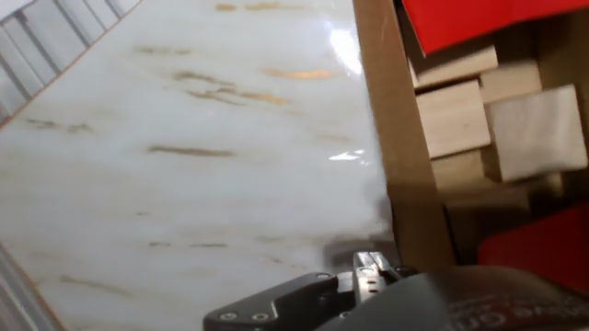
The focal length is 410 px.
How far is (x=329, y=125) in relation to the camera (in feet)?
1.279

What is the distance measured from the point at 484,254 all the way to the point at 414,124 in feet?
0.259

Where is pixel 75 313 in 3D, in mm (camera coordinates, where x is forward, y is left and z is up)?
(454, 245, -158)

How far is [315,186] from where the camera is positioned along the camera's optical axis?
0.398m

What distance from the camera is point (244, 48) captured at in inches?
15.53

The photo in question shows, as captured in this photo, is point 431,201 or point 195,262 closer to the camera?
point 431,201

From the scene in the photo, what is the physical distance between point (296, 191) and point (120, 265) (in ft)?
0.675

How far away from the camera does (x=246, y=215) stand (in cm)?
41.2

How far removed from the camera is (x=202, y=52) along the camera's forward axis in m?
0.402

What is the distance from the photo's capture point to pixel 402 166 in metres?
0.206

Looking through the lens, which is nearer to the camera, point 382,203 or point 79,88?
point 382,203

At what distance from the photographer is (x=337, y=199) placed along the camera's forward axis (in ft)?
1.299

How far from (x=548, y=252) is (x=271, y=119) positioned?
25.3 centimetres

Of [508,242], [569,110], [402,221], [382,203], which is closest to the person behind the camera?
[402,221]

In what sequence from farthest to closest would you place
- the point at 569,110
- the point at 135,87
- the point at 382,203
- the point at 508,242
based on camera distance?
the point at 135,87 → the point at 382,203 → the point at 569,110 → the point at 508,242

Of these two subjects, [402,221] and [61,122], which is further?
[61,122]

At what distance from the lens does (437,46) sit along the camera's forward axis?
0.831ft

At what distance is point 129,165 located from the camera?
426 millimetres

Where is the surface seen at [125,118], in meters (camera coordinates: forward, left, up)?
(0.421, 0.176, 0.050)

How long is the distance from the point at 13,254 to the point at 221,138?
0.902 ft

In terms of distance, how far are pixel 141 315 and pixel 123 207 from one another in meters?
0.117

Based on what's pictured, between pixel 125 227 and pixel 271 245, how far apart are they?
15.5cm

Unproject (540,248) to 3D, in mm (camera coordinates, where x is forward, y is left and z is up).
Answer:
(226, -130, -44)
